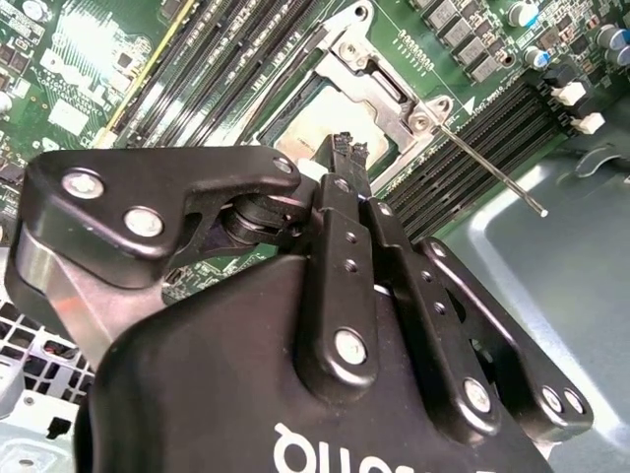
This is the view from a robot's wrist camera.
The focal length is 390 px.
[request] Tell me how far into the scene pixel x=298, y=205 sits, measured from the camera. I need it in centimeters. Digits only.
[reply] 11.8
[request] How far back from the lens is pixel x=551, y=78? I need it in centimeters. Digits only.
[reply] 15.7
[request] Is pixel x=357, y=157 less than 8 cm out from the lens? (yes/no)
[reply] No
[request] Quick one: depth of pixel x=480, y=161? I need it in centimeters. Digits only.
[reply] 15.1
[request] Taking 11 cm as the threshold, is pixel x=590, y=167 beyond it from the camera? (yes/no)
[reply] Yes
